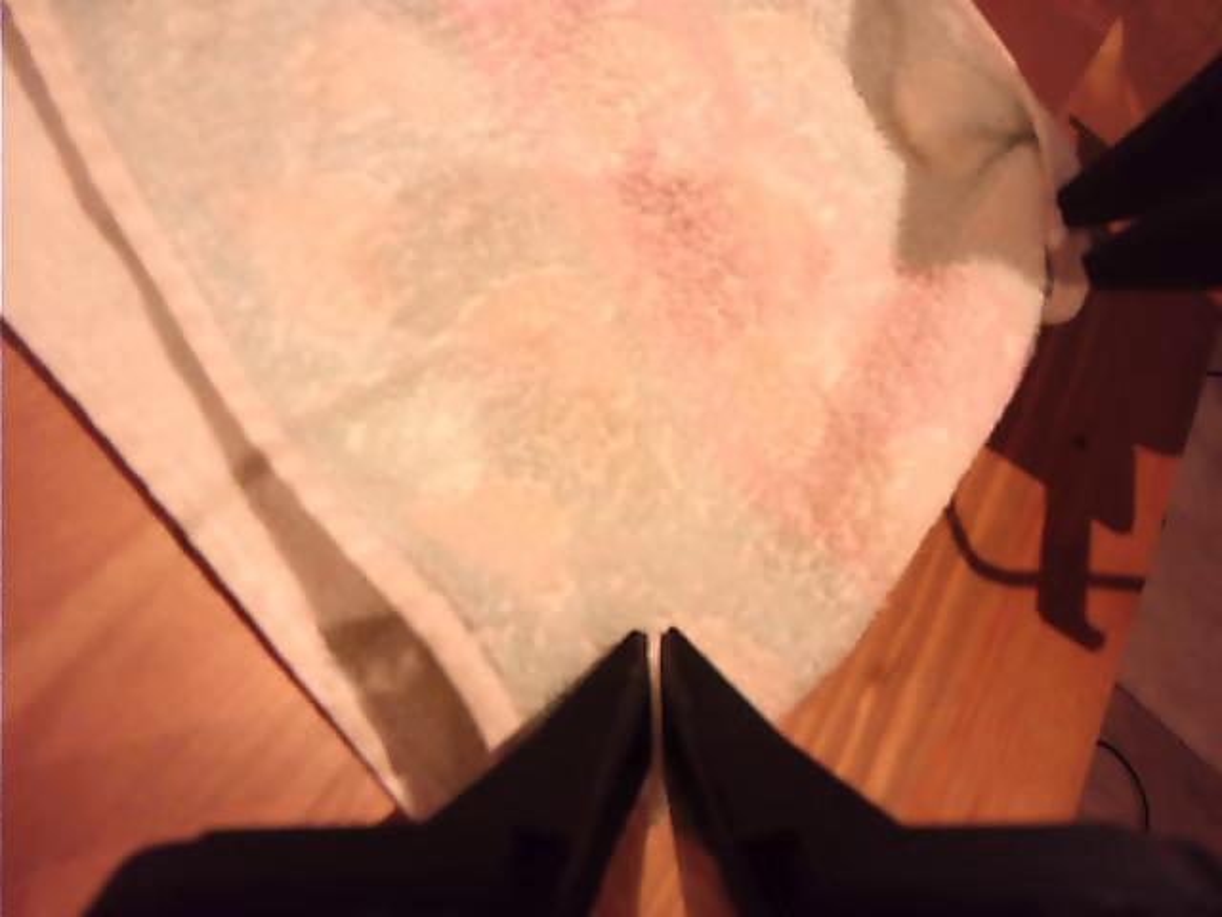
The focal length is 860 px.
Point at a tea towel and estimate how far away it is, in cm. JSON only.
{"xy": [631, 325], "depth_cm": 16.3}
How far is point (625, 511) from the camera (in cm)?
14.9
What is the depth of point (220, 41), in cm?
14.6
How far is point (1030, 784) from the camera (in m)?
0.189
